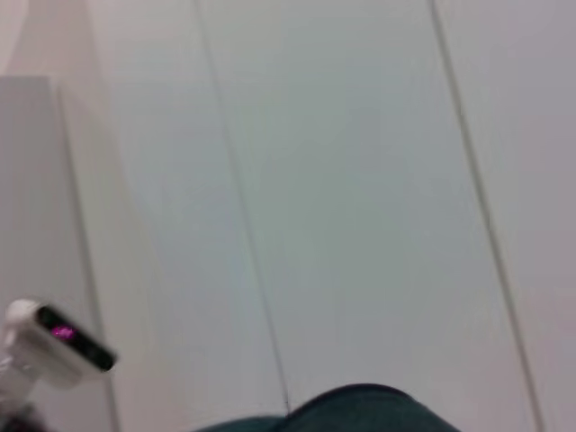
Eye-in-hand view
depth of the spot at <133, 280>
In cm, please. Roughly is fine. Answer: 109 cm.
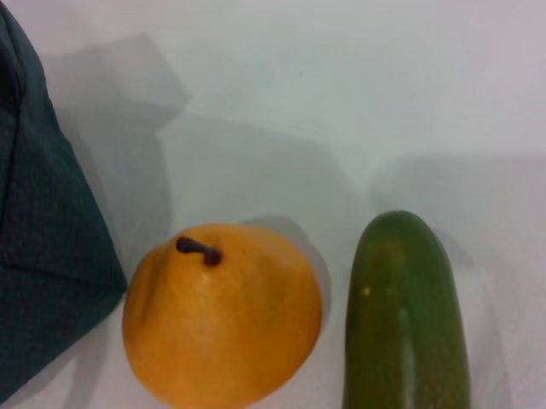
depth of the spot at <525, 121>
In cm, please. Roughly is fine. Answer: 24 cm.
